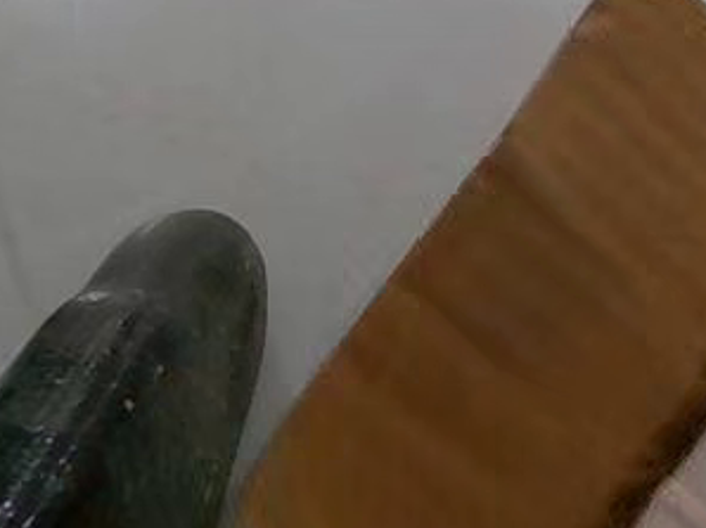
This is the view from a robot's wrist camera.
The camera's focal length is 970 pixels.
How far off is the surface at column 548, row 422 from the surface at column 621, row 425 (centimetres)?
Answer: 0.8 cm
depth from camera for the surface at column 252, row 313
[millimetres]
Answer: 95 mm
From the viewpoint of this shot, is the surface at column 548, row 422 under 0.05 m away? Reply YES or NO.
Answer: NO
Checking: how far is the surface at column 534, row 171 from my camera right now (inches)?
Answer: 4.3 in
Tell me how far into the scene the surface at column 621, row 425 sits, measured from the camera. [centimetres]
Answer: 9.5 cm
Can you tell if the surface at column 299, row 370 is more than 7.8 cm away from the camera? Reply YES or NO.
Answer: YES
